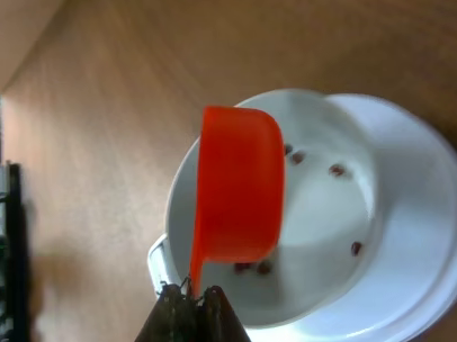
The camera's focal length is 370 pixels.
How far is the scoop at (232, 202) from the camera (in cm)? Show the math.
Physical size ≈ 2.4 cm
Endpoints: (197, 200), (281, 206)
Size in pixels = √((281 − 197)² + (206 − 200)²) = 84 px
Depth = focal length × physical size ÷ size in pixels = 370 × 2.4 ÷ 84 = 10.6 cm
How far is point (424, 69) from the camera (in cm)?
23.5
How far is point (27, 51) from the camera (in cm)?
88.4
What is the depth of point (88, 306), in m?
0.379
